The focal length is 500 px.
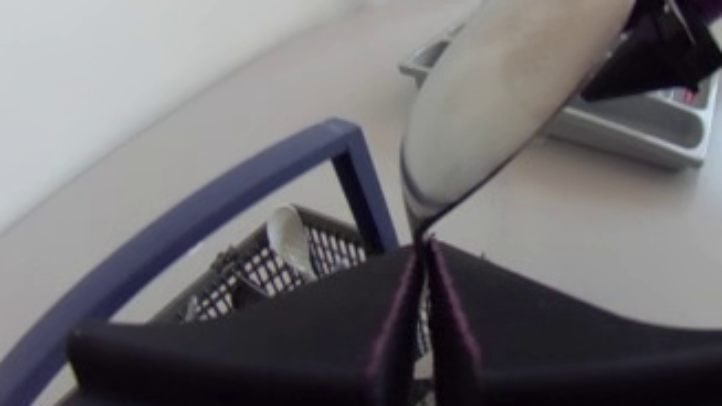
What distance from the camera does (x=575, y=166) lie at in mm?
470

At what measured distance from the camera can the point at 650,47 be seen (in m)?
0.249

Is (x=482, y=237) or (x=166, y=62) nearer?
(x=482, y=237)

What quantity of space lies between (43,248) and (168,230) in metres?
0.465

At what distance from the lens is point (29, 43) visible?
1.674ft

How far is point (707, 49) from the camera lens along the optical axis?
0.720ft

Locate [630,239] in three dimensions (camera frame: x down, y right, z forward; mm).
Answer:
(38, 229, 387)

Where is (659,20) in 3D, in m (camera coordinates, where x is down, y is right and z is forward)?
(-0.104, 0.176, 0.244)

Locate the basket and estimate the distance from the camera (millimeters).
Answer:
(257, 259), 312 millimeters

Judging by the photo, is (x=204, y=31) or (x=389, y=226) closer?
(x=389, y=226)

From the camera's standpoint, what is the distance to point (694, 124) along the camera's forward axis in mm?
439

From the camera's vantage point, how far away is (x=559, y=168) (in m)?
0.472

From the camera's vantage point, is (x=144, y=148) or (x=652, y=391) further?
(x=144, y=148)

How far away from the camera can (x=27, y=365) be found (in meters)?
0.131

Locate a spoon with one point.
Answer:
(522, 60)

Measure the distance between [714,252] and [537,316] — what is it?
405 mm

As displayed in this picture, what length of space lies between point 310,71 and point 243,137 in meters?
0.171

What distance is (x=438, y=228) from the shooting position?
1.457 ft

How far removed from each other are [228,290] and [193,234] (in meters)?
0.135
